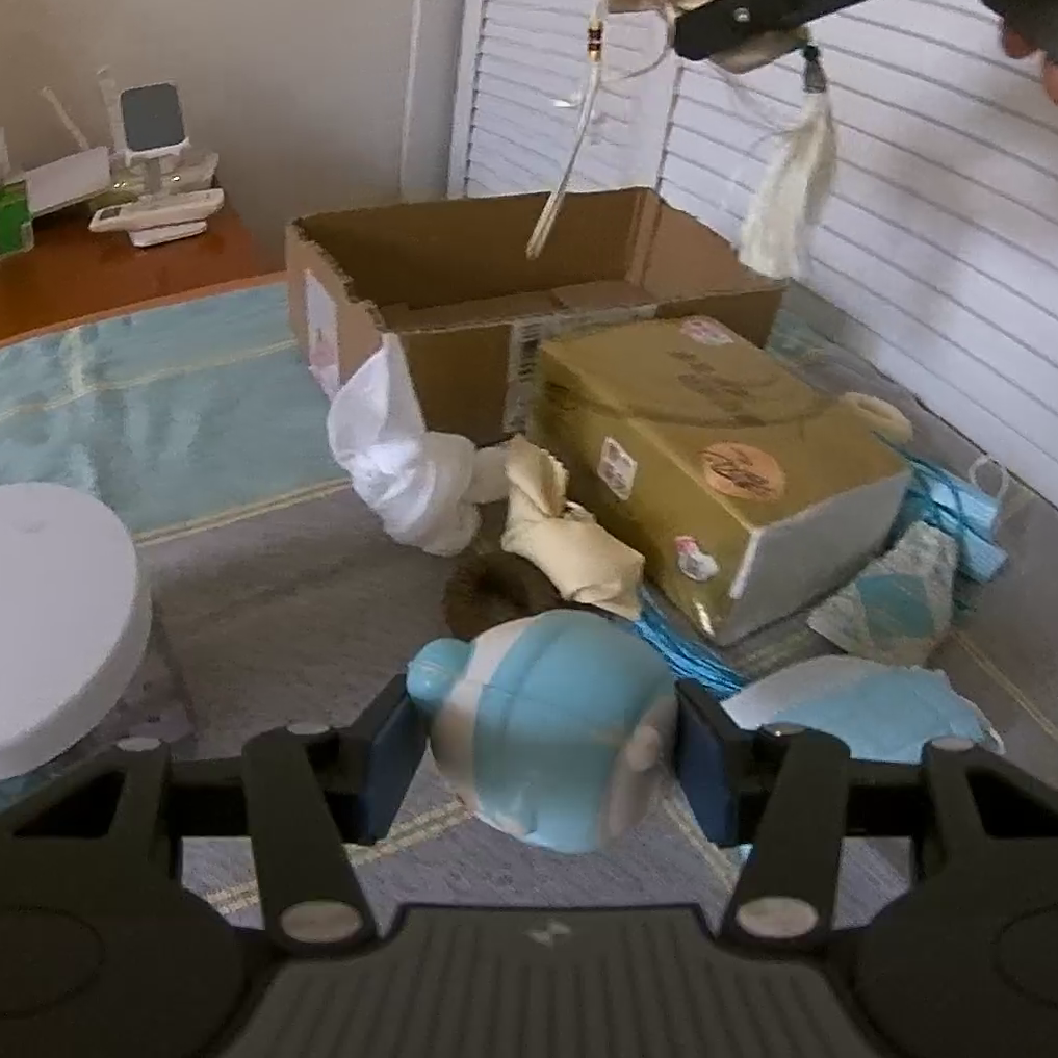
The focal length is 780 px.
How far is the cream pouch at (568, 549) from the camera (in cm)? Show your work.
Actual size ≈ 6.9 cm
Opposite edges: (504, 475), (628, 619)
Size in pixels = √((628 − 504)² + (619 − 475)²) = 190 px
Distance from the camera = focal length × actual size ÷ size in pixels = 780 × 6.9 ÷ 190 = 28.3 cm
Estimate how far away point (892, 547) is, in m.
0.314
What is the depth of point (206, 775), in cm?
9.1
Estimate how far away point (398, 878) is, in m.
0.195
